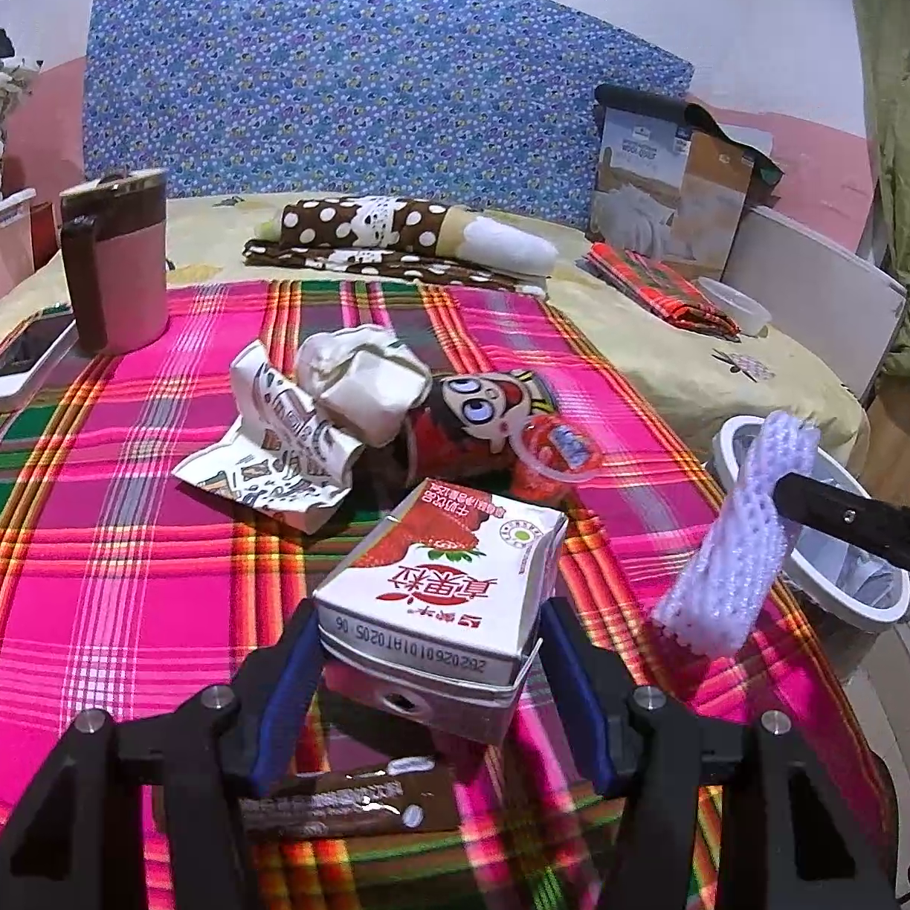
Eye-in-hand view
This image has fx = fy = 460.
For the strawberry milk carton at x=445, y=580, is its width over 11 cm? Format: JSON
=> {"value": false}
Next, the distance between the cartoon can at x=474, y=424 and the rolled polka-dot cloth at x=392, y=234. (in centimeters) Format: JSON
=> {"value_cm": 58.5}
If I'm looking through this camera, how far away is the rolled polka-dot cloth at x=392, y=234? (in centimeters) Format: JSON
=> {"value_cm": 64.4}
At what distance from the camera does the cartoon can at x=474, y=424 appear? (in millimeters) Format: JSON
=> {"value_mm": 201}
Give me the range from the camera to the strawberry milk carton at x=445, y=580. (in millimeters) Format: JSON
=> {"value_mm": 111}
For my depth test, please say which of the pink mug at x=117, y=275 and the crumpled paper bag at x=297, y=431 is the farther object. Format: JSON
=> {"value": "pink mug"}
